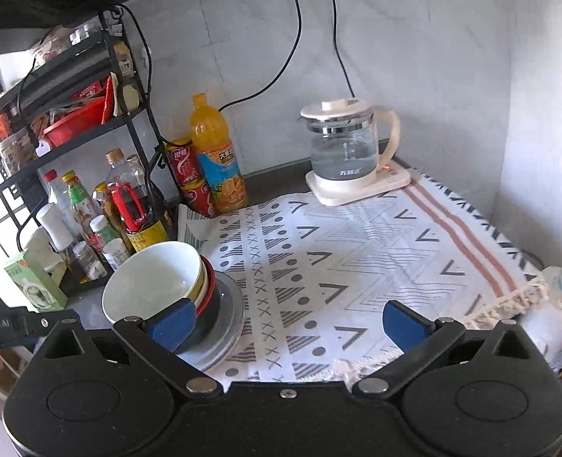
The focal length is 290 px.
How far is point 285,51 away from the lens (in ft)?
1.874

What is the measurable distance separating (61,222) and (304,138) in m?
0.614

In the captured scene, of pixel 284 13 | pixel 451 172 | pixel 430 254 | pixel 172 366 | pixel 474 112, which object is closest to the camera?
pixel 172 366

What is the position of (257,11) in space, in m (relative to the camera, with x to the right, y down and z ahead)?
(-0.054, -0.473, 0.506)

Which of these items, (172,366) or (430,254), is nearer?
(172,366)

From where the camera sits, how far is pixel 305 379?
32.9 cm

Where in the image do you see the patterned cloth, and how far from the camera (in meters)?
[339, 255], 0.487 meters

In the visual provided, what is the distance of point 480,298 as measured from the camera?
35.0 cm

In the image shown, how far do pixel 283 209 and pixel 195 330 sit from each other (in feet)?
1.180

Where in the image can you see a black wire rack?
(90, 136)

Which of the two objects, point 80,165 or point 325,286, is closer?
point 325,286

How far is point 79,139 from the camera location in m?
0.417

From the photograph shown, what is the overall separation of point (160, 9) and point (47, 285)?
0.656 metres

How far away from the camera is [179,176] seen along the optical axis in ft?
2.051

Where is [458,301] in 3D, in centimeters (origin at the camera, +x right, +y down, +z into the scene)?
(25.9, 10.6, 35.7)

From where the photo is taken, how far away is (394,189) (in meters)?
0.609

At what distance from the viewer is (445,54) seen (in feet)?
2.044

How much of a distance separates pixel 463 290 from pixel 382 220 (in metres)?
0.216

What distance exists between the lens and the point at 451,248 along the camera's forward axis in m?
0.436

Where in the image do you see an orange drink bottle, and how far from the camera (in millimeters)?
(216,153), 586 millimeters
